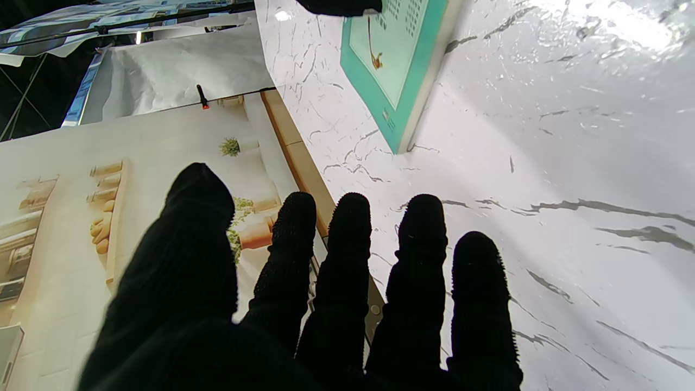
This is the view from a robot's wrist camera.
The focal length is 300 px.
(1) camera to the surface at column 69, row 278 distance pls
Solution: 68.0cm
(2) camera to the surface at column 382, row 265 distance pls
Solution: 41.0cm
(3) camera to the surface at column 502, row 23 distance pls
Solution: 14.4cm
